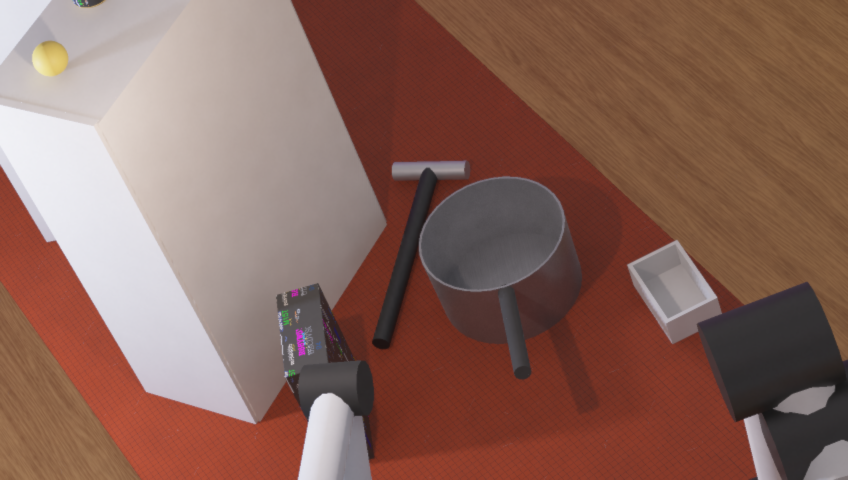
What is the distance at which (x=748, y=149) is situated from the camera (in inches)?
177.35

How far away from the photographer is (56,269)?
3481 millimetres

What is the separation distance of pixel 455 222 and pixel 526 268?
0.115m

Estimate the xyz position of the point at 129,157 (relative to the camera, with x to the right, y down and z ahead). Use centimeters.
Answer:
(-35.2, -9.9, 281.9)

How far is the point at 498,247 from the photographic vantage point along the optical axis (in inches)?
128.39

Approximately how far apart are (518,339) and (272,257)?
369 mm

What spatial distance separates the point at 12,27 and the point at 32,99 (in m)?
0.409

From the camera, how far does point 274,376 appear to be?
125.41 inches

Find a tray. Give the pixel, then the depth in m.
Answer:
[674, 290], 3.125 m

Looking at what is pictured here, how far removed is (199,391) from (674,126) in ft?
5.495

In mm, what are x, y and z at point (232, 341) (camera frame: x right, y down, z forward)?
(-250, 133, 3083)

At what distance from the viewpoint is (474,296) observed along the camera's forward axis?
3.078 metres

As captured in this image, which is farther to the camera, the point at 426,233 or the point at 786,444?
the point at 426,233

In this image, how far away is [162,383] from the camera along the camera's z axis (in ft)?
10.574

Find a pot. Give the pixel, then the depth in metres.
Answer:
(499, 253), 3.253 metres

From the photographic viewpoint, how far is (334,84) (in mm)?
3579

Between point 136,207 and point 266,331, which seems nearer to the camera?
point 136,207

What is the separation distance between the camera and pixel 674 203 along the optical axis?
446.6 centimetres

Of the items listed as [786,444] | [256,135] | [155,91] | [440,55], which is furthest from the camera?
[440,55]
